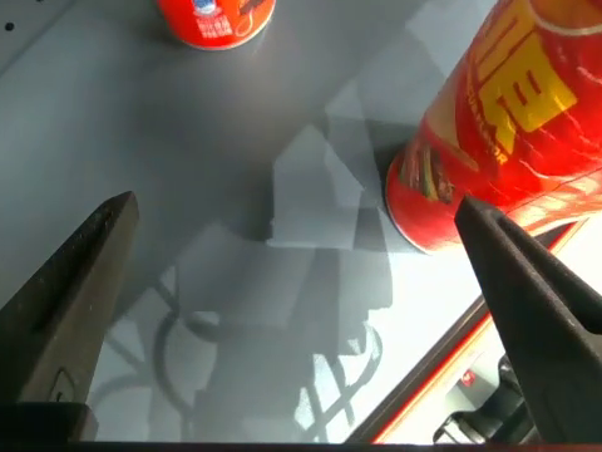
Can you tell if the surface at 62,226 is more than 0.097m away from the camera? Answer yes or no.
yes

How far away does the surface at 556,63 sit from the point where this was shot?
roughly 0.080m

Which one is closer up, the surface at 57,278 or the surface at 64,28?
the surface at 57,278

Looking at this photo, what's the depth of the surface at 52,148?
roughly 0.223m

